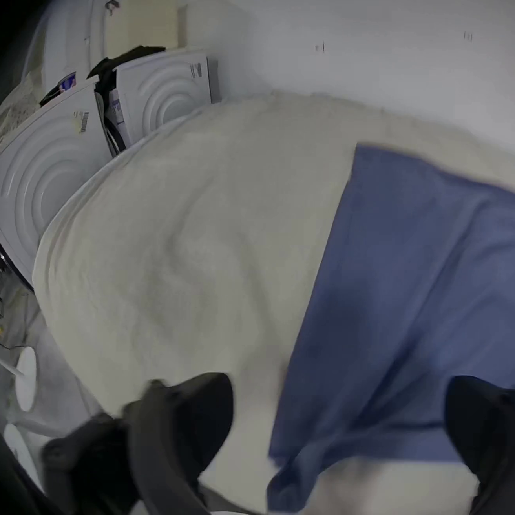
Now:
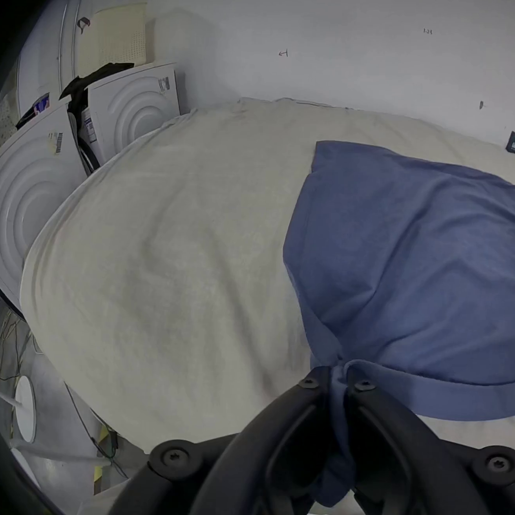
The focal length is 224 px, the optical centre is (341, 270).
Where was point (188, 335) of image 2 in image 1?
[214, 350]
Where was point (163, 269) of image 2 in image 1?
[187, 272]
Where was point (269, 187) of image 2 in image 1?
[306, 191]
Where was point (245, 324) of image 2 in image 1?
[277, 345]
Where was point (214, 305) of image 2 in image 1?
[243, 320]
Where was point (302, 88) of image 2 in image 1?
[338, 85]
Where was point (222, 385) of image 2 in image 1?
[249, 408]
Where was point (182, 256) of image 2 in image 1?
[209, 260]
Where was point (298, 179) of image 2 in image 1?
[337, 185]
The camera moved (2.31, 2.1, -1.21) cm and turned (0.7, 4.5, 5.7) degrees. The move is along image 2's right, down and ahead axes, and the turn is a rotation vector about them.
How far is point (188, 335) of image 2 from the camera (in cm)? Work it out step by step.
Match in image 1: (214, 350)
Lens distortion: too large to triangulate
Depth ≈ 15.5 cm
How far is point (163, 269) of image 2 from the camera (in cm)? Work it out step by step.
Match in image 1: (187, 272)
Lens distortion: too large to triangulate
Depth ≈ 19.1 cm
